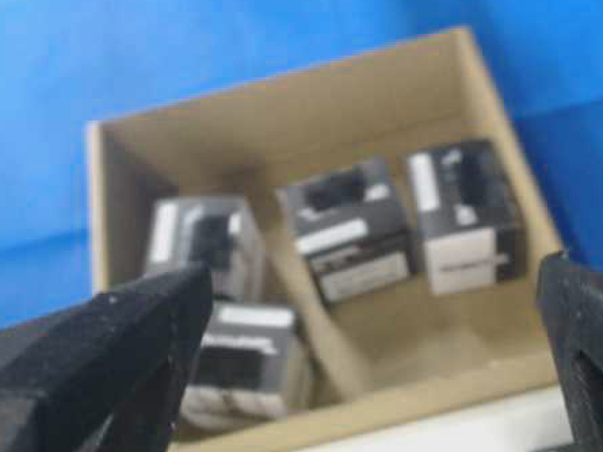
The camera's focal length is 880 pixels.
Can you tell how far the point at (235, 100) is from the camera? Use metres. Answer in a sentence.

From where the picture was taken, the point at (235, 100) is about 0.499 m away.

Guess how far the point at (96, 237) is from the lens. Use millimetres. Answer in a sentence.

The distance between the lens and the point at (96, 237) is 449 mm.

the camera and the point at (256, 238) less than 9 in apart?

No

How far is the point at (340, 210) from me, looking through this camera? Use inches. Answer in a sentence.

The point at (340, 210) lies at roughly 17.6 in from the camera.

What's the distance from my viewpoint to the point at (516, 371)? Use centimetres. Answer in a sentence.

Seen from the camera, the point at (516, 371) lies at a depth of 36.9 cm.

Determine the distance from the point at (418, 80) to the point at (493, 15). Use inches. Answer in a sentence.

The direct distance between the point at (418, 80) and the point at (493, 15) works out to 4.0 in.

